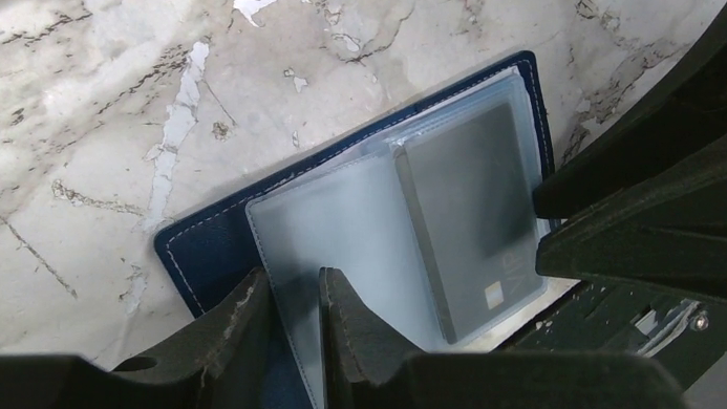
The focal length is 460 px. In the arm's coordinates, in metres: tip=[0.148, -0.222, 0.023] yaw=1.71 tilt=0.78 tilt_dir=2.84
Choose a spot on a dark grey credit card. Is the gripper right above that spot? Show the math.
Dark grey credit card: at (472, 216)
Going straight down, the gripper lands at: (286, 269)
Gap right in the image ≈ 0.078 m
Gap up in the image ≈ 0.013 m
Image right, in the arm's axes = (cos(yaw), sin(yaw)) = (cos(1.71), sin(1.71)) = (-0.139, 0.990)
Image up, in the arm's axes = (-sin(yaw), cos(yaw)) = (-0.990, -0.139)
Move = gap right × image right + gap up × image up = 0.078 × (-0.139, 0.990) + 0.013 × (-0.990, -0.139) = (-0.024, 0.075) m
New position = tip + move = (0.148, -0.222) + (-0.024, 0.075) = (0.124, -0.147) m
Length of the move = √((-0.024)² + 0.075²) = 0.079 m
Lined up (within 0.02 m)? 0.079 ≥ 0.02, so no
